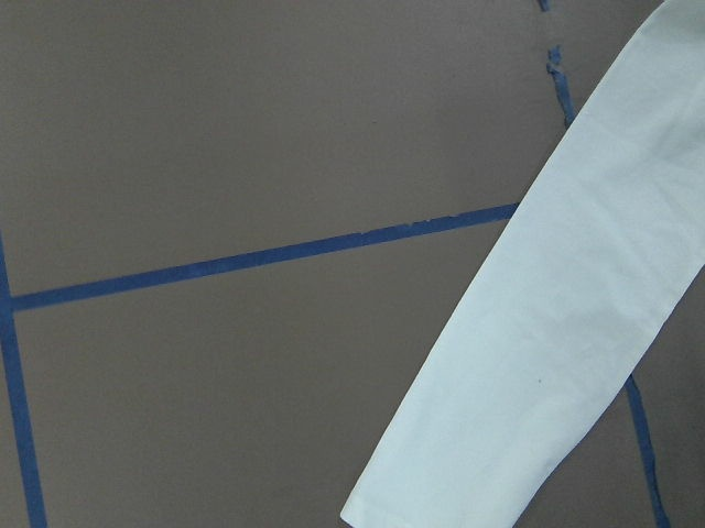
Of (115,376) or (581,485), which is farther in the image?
(581,485)

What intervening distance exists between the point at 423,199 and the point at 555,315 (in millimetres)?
119

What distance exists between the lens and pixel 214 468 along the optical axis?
32.1 centimetres

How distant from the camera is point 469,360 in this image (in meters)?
0.341

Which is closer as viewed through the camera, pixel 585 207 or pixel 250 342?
pixel 250 342

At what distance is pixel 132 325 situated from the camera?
12.64 inches

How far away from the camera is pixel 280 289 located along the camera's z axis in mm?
333

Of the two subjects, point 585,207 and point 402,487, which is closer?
point 402,487

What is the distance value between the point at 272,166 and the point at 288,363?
129 mm

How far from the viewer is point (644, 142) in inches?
14.37

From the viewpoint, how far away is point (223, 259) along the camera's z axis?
32.9 cm

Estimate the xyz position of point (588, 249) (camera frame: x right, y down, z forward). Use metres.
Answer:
(0.162, -0.012, 0.353)

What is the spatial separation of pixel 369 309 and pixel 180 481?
0.160m

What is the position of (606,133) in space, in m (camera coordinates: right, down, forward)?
(0.180, -0.095, 0.363)

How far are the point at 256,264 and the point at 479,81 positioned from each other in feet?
0.654

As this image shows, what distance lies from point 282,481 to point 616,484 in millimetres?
227

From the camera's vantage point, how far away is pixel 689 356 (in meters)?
0.360

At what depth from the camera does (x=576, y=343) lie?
348mm

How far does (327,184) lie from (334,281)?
0.212 feet

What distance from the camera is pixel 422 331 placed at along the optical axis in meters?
0.341

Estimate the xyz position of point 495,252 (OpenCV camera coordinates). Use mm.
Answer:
(97, -10, 349)
